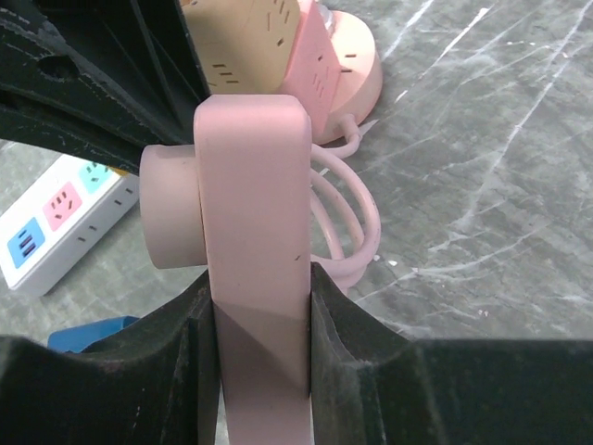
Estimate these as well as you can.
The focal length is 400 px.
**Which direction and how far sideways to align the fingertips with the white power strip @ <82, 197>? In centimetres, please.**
left: 15.6

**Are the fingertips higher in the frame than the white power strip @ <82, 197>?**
no

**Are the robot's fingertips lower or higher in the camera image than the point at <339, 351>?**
higher

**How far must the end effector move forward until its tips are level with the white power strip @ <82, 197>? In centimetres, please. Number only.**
13.7

